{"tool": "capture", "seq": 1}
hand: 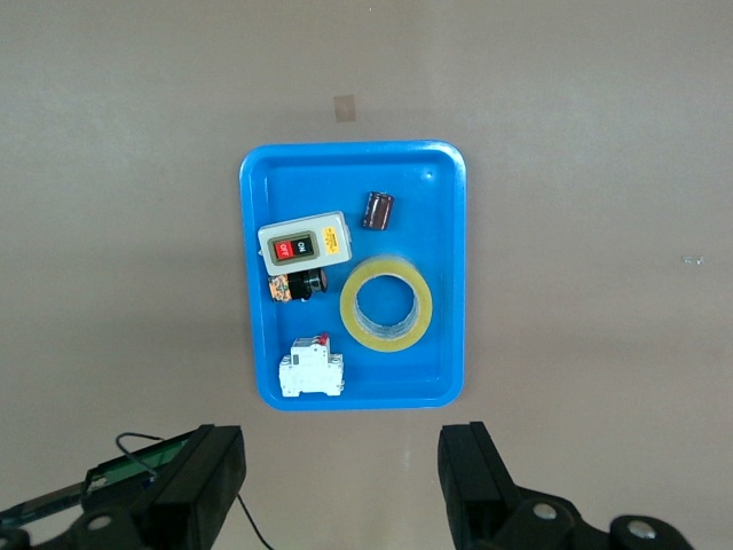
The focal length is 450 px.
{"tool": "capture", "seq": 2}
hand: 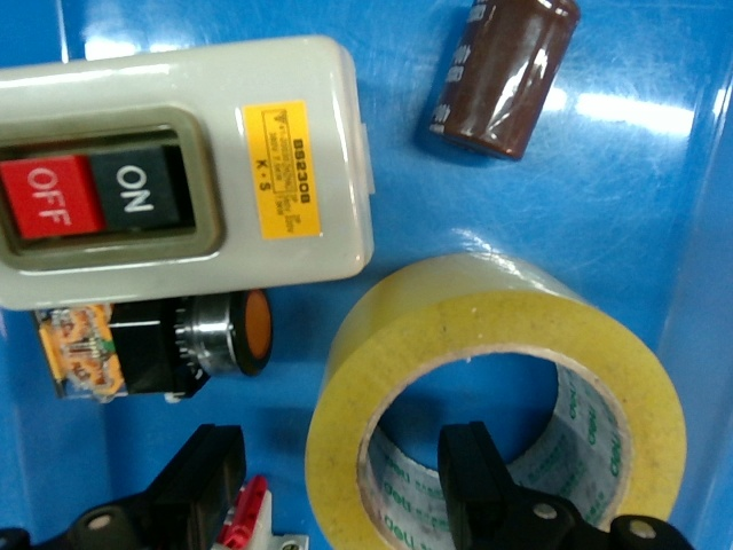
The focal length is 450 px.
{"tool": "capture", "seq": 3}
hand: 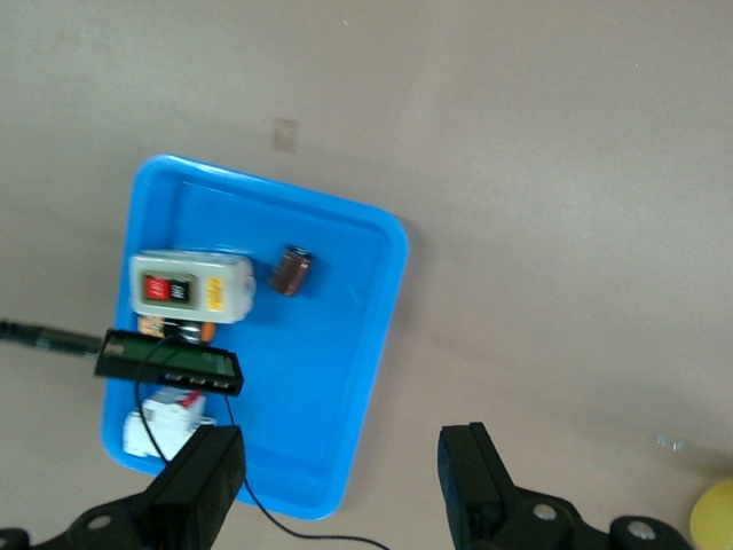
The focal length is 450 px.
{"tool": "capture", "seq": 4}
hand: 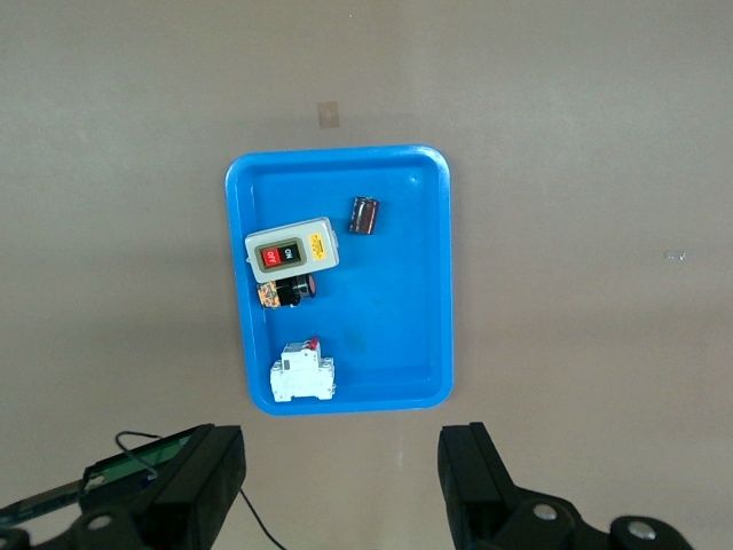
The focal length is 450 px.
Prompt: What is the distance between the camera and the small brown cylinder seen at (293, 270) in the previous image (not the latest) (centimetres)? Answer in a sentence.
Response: Measured from the camera, the small brown cylinder seen at (293, 270) in the previous image (not the latest) is 41.5 cm away.

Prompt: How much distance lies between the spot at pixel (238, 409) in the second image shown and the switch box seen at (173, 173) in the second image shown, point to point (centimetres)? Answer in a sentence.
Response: In the real scene, the spot at pixel (238, 409) in the second image shown and the switch box seen at (173, 173) in the second image shown are separated by 10.8 cm, point to point.

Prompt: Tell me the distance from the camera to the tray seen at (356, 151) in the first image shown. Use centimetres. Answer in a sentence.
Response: The distance between the lens and the tray seen at (356, 151) in the first image shown is 50.8 cm.

